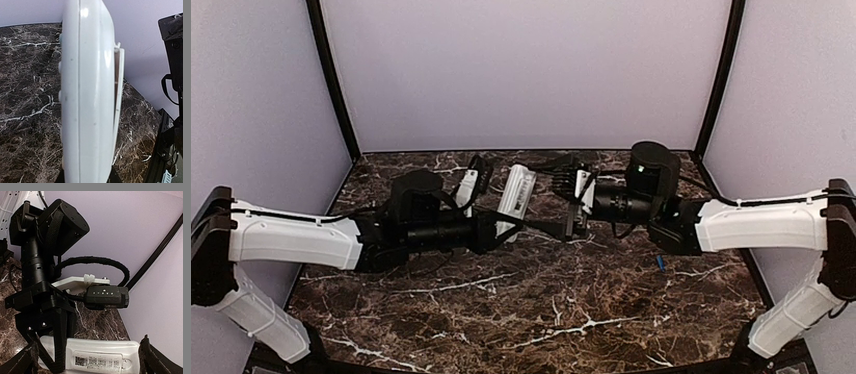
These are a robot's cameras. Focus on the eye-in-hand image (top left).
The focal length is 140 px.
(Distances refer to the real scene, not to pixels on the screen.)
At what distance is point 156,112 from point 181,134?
543 millimetres

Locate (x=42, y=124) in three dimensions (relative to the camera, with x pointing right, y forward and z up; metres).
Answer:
(-0.108, 0.296, -0.074)

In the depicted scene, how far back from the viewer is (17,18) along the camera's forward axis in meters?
0.489

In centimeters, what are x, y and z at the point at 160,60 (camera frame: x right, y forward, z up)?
(32.4, 59.8, 14.4)

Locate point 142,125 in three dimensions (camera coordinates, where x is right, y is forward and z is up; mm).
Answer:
(185, 484, -123)

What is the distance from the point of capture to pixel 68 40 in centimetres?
4.5

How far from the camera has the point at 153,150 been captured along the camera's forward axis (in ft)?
1.419

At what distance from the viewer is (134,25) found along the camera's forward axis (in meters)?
0.600

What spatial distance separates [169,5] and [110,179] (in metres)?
0.681

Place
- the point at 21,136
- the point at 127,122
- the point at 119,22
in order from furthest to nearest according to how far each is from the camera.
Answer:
1. the point at 119,22
2. the point at 127,122
3. the point at 21,136

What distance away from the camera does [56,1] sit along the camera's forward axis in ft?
1.934

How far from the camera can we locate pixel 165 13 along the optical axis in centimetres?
50.8

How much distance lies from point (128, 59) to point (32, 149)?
1.942 feet

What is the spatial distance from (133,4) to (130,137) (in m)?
0.575

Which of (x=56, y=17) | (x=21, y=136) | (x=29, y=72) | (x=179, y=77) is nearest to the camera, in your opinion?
(x=179, y=77)

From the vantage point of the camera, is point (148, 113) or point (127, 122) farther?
point (148, 113)

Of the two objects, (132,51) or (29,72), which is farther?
(132,51)

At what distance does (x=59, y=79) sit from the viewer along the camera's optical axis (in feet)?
1.368

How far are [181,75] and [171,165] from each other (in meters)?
0.480

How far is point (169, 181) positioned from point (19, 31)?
30.35 inches

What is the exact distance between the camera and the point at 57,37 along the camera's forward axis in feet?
1.908

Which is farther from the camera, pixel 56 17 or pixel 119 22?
pixel 56 17

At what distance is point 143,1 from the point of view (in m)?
0.534
